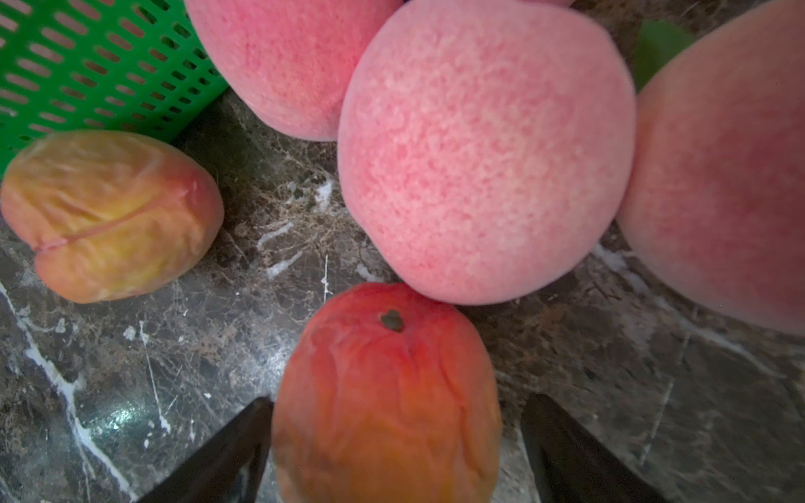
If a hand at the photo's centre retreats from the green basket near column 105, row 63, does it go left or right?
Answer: right
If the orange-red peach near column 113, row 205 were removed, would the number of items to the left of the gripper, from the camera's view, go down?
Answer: yes
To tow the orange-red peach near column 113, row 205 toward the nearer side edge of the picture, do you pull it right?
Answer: no
